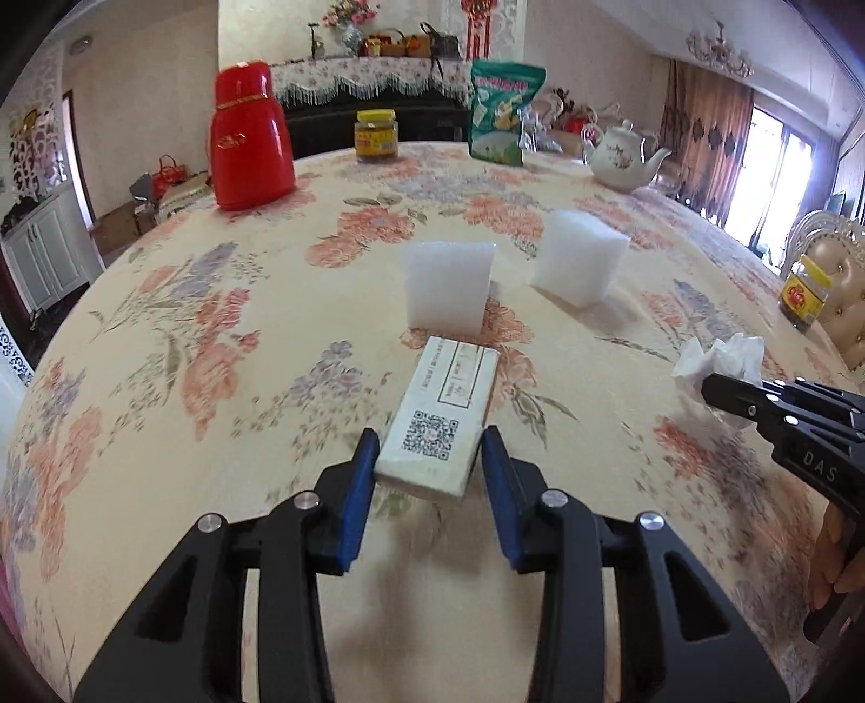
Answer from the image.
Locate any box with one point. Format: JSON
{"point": [438, 419]}
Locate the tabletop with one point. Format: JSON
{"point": [217, 379]}
